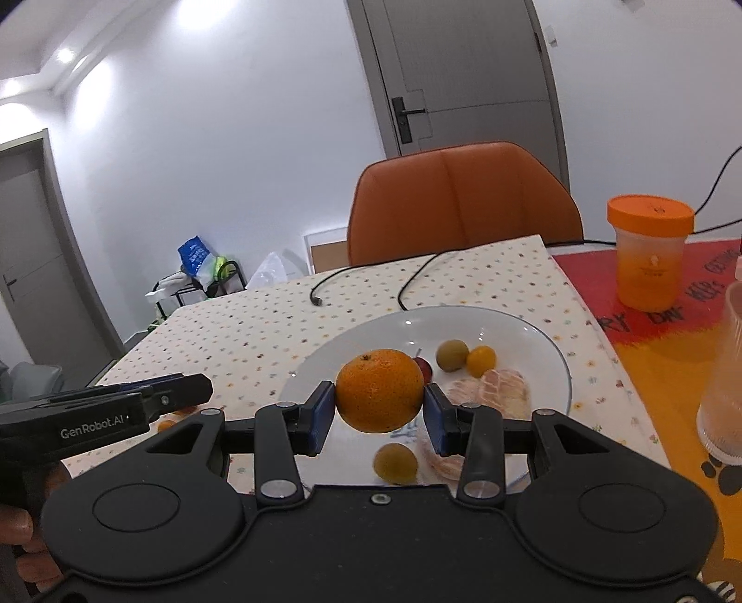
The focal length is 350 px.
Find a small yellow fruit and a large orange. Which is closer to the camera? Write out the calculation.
Small yellow fruit: pixel (480, 361), depth ≈ 26.1 cm
Large orange: pixel (379, 391), depth ≈ 12.5 cm
Depths: 12.5 < 26.1
Closer: large orange
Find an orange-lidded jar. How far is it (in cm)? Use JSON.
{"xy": [649, 253], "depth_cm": 25.9}
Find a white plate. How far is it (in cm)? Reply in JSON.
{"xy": [532, 338], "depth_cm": 24.7}
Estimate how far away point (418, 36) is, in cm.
127.1
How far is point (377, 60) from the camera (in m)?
1.353
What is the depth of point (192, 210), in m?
1.867
